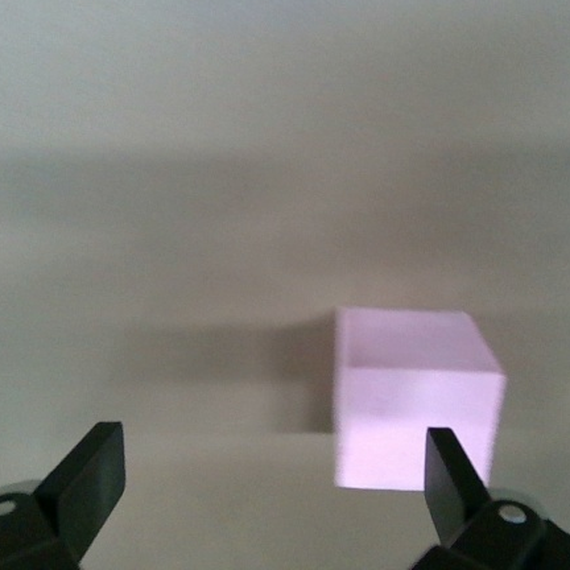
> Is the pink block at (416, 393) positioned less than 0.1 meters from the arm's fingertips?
Yes
